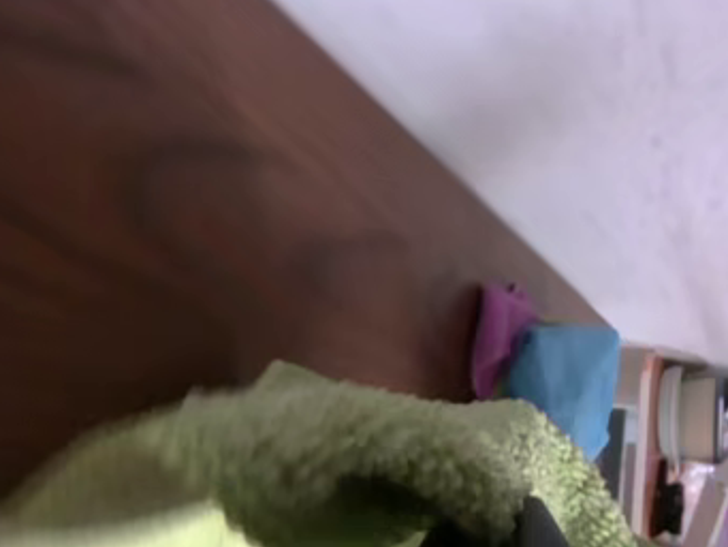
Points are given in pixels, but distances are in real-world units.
The spot at x=124, y=345 and the spot at x=645, y=492 are 1.15 metres apart.
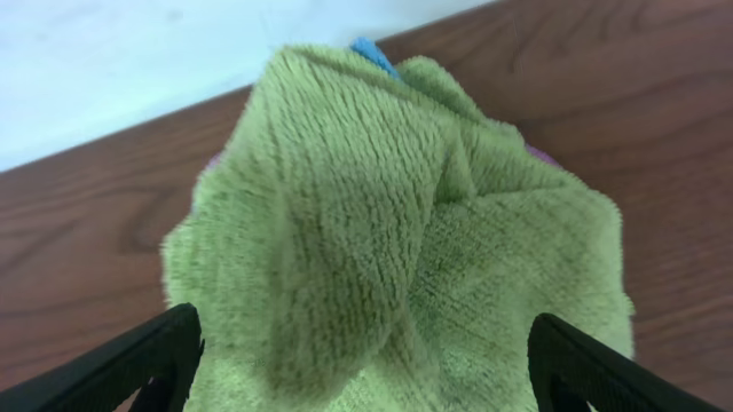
The spot at x=272, y=311 and the spot at x=198, y=228 are 0.04 metres apart.
